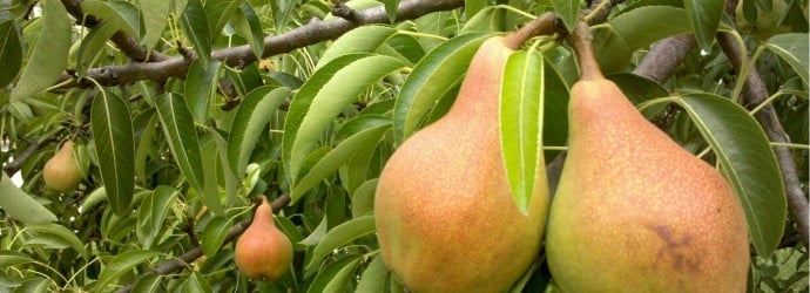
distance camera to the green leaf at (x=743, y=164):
58.7 centimeters
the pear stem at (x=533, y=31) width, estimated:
0.6 centimeters
